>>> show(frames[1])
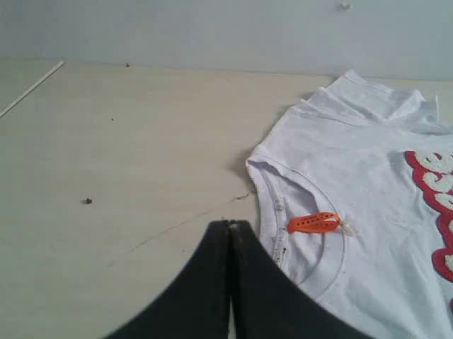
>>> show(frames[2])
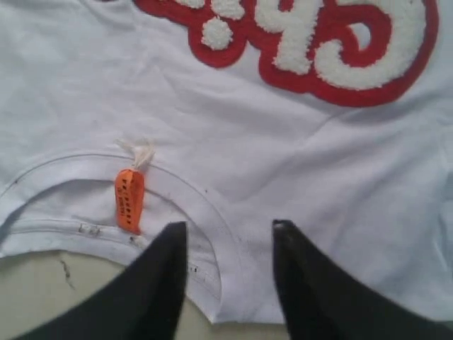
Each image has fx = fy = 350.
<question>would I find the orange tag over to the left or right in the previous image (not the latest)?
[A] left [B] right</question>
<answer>B</answer>
